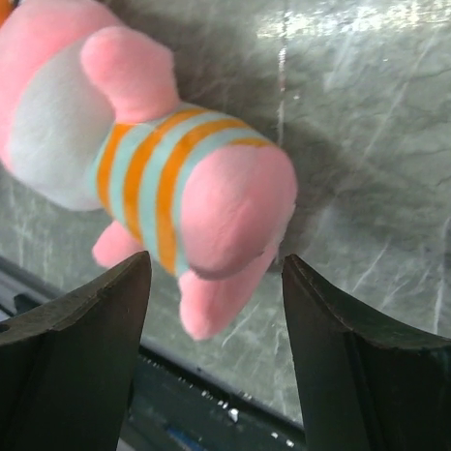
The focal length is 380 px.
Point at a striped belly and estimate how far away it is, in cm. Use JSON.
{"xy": [146, 161], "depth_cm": 14.9}
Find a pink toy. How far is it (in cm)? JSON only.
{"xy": [90, 124], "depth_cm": 16.1}
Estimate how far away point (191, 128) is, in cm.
14.7
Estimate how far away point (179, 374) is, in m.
0.297
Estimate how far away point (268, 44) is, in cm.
17.5
